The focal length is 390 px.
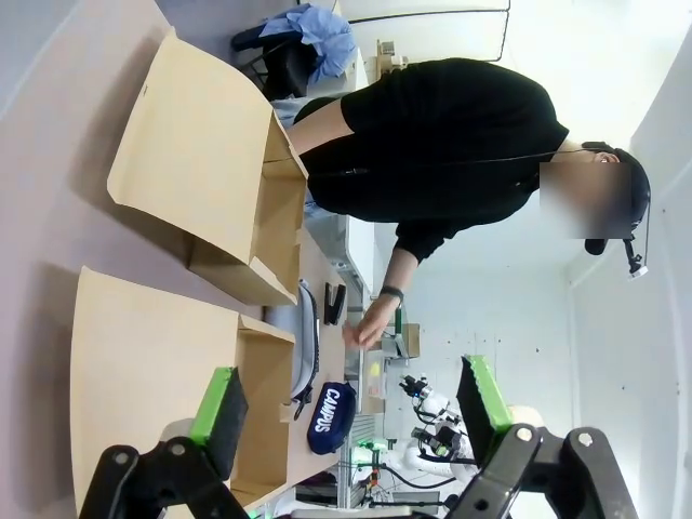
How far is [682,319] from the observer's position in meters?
1.780

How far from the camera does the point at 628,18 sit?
1.592 m

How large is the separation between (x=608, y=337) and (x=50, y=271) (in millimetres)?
3458

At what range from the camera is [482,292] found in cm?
361.0

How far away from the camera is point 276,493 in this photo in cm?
49.3

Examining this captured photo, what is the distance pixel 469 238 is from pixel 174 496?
11.804ft

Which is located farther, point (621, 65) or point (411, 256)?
point (621, 65)

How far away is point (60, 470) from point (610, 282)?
351.0 centimetres

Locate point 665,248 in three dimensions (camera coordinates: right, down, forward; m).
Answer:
(2.176, -0.116, 2.032)

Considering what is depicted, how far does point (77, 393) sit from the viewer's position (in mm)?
230

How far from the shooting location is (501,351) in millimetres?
3335

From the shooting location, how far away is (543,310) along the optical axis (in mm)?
3407

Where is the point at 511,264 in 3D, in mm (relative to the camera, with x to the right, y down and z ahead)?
(1647, -9, 3653)

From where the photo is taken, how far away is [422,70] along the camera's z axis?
676mm

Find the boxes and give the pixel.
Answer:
(254, 231)

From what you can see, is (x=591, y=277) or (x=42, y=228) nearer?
(x=42, y=228)

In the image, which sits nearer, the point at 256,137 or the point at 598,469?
the point at 598,469

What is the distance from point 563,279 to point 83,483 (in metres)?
4.039
